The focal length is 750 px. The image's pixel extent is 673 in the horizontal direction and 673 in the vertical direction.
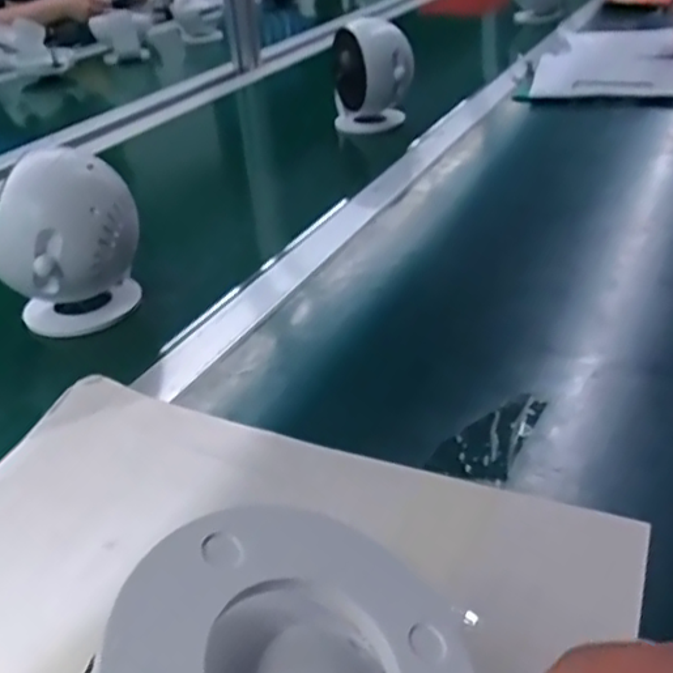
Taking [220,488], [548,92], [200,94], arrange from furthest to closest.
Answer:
[200,94] → [548,92] → [220,488]

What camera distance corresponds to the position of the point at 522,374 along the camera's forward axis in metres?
0.48

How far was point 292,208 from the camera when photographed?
133.9 centimetres

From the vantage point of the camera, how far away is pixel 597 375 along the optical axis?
0.47 m

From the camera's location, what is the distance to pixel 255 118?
130.3 cm

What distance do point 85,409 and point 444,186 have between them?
441mm

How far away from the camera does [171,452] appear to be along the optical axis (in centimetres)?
43.4

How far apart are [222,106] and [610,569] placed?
115.6 cm

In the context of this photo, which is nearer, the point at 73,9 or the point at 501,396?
the point at 501,396

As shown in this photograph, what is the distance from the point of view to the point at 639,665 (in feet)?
0.61

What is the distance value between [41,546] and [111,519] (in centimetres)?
3.6

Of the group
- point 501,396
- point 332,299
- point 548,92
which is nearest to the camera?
point 501,396

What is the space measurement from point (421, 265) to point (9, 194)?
32.0 cm

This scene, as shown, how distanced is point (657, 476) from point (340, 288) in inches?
11.18

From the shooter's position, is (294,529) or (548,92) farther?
(548,92)

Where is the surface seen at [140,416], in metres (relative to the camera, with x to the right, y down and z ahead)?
(-0.119, 0.049, 0.455)

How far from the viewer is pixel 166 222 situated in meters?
1.54

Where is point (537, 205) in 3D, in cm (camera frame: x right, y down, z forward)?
(18.5, -12.0, 68.6)

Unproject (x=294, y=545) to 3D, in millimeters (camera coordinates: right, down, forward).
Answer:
(-11, 56, 200)

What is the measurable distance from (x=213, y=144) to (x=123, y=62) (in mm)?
235

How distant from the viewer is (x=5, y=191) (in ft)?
1.70

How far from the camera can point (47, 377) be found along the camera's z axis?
56.9 centimetres

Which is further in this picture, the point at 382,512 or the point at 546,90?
the point at 546,90
